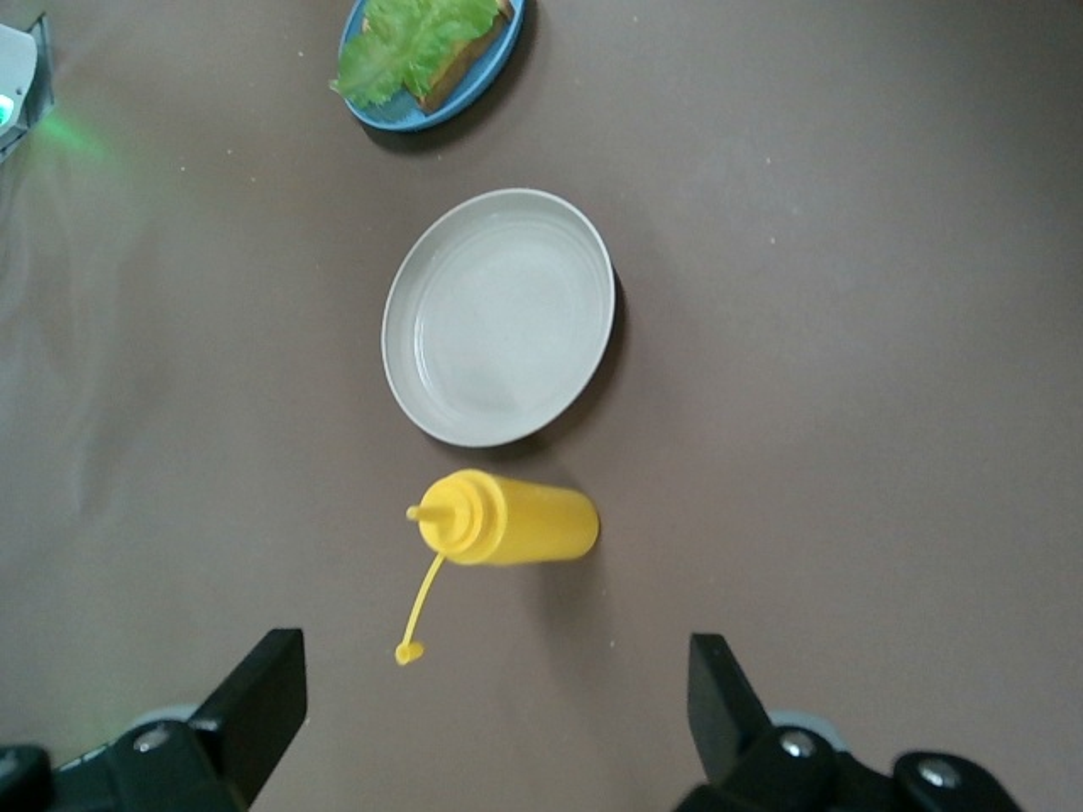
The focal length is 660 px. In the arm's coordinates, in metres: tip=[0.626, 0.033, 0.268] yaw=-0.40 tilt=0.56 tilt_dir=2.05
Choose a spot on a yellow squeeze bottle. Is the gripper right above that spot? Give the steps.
Yellow squeeze bottle: pixel (476, 516)
Where the gripper would land: (716, 594)
Offset right in the image ≈ -0.081 m
Offset up in the image ≈ 0.042 m
Image right, in the arm's axes = (cos(yaw), sin(yaw)) = (cos(-0.40), sin(-0.40)) = (0.921, -0.389)
Image up, in the arm's axes = (-sin(yaw), cos(yaw)) = (0.389, 0.921)
Move = offset right × image right + offset up × image up = -0.081 × (0.921, -0.389) + 0.042 × (0.389, 0.921) = (-0.058, 0.070) m
New position = tip + move = (0.626, 0.033) + (-0.058, 0.070) = (0.568, 0.103) m
Length of the move = √((-0.058)² + 0.070²) = 0.091 m
Lined up (within 0.02 m)? 0.091 ≥ 0.02, so no
